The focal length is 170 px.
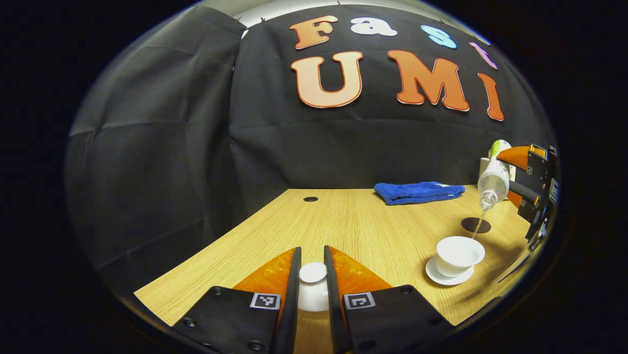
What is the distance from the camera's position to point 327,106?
644 mm

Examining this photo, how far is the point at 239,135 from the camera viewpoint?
2.210 feet

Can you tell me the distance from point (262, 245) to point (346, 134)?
0.559m

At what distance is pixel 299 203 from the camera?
23.76 inches

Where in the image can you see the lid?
(312, 288)

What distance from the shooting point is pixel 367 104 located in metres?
0.602

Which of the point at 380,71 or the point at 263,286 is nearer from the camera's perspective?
the point at 263,286

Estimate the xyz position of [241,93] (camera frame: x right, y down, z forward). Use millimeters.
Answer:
(-339, -448, 632)

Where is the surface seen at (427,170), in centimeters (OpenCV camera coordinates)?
(50.8, -3.8, 61.4)

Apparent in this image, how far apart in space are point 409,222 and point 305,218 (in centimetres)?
29.5

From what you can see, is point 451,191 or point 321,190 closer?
point 451,191

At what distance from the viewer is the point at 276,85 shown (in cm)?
65.7

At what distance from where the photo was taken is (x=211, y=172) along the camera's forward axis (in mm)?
548

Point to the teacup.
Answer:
[458,253]

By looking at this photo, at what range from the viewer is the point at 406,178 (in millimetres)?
653

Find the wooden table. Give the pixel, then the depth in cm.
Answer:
(362, 223), 41.4 cm

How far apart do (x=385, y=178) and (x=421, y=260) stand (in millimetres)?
500

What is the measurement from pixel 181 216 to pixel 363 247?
0.551m

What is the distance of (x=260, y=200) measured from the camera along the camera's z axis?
762mm

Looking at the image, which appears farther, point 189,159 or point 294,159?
point 294,159
